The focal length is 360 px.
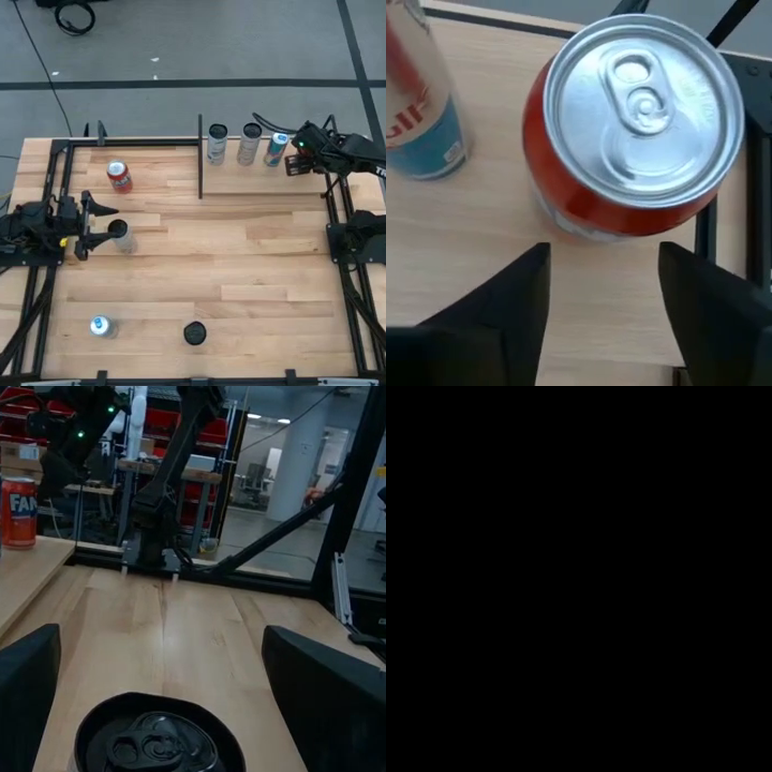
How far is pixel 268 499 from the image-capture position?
462.7 cm

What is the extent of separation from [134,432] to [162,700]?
299.8 centimetres

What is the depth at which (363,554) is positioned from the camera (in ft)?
17.074

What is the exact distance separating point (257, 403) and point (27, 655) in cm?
499.5

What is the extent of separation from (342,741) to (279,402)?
5042 millimetres

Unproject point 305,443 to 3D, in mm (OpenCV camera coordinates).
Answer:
(1286, -1588, 4468)

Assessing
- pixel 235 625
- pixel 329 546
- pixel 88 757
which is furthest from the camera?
pixel 329 546

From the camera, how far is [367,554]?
5.085 m

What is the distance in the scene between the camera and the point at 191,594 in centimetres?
69.9

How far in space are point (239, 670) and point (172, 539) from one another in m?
0.368

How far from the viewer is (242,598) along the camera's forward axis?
2.391 ft

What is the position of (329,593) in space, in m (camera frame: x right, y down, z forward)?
(0.273, 0.029, 0.783)

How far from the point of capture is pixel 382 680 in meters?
0.079

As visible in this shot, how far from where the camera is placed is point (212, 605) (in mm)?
664

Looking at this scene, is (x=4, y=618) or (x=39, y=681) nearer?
(x=39, y=681)

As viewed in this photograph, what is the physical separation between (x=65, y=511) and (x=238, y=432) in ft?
6.093

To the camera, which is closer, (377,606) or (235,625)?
(235,625)

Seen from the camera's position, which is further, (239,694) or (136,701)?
(239,694)

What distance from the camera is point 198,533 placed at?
3.477 m

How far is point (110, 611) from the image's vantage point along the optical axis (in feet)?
1.810

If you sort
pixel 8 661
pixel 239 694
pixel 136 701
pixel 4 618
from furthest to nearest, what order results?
pixel 239 694
pixel 4 618
pixel 136 701
pixel 8 661

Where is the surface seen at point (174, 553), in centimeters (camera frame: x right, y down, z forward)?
(-4.4, -5.5, 80.4)

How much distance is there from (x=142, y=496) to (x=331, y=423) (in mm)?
4498
